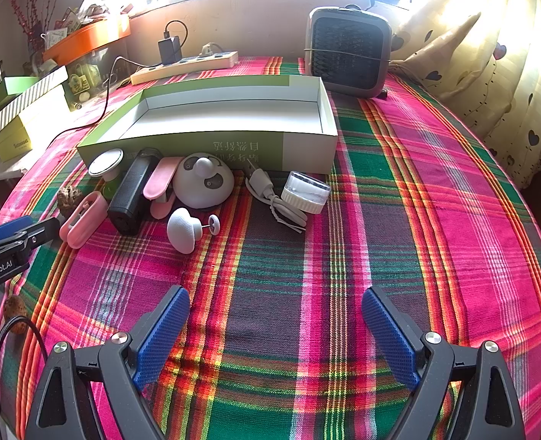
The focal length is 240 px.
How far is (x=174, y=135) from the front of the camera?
0.517 feet

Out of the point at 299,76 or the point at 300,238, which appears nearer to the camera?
the point at 300,238

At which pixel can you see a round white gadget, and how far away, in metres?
[204, 180], 0.150 metres

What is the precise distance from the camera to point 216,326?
0.350 ft

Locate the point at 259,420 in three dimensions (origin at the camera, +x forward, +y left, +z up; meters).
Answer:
(0.077, 0.005, -0.089)

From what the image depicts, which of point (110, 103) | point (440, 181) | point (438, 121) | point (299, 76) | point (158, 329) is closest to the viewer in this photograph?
point (158, 329)

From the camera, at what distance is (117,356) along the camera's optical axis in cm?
5.5

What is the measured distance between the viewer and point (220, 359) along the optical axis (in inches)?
3.77

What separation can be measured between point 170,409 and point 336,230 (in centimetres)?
13.9

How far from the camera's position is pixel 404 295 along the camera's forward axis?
0.113 m

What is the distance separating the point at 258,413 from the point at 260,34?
2.251 feet

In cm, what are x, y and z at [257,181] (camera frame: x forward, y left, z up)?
(15.3, 0.8, 2.5)

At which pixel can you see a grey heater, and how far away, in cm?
(347, 51), 24.0 cm

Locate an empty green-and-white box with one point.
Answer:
(218, 122)

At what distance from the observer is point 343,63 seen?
254 millimetres

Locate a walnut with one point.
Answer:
(68, 197)

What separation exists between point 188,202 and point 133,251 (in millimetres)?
50

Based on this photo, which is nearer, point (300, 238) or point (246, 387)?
point (246, 387)

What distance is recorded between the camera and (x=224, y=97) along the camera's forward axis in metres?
0.269

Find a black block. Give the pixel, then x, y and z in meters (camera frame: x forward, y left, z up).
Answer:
(132, 191), at (0.137, 0.091, 0.020)

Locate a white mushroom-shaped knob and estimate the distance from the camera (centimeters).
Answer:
[184,230], 12.1 centimeters

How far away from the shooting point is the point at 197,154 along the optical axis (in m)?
0.161

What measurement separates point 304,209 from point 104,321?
138mm
